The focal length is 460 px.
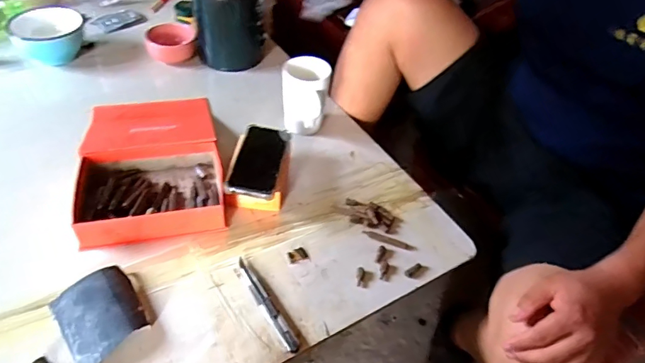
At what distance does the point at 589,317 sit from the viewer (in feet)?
1.733

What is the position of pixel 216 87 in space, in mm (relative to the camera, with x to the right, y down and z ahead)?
(-231, -205, 1010)

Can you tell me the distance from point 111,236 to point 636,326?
979 millimetres

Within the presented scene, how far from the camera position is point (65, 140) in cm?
87.1

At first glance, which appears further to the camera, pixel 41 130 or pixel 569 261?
pixel 41 130

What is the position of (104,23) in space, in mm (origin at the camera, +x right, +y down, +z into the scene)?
(-500, -364, 1059)

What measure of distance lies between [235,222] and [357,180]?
0.717 ft

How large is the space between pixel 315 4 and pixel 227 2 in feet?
1.154

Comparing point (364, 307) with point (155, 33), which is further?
point (155, 33)

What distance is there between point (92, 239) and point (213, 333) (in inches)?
8.49

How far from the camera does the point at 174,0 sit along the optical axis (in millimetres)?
1149

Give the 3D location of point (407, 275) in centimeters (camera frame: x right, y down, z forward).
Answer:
(12.3, 13.6, 67.0)

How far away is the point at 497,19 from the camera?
3.357 feet

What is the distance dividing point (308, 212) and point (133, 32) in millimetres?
664

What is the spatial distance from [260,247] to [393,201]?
0.777 feet

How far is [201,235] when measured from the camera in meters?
0.676

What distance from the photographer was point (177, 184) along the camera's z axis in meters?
0.746

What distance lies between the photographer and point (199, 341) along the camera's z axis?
1.883 feet

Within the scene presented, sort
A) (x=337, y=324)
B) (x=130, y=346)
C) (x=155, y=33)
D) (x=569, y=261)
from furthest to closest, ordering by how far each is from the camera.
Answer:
(x=155, y=33) > (x=569, y=261) > (x=337, y=324) > (x=130, y=346)

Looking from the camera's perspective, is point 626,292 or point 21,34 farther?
point 21,34

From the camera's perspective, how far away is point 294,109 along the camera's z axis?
84.1cm

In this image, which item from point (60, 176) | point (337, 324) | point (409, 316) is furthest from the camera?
point (409, 316)

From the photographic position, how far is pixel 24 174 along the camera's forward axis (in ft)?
2.633
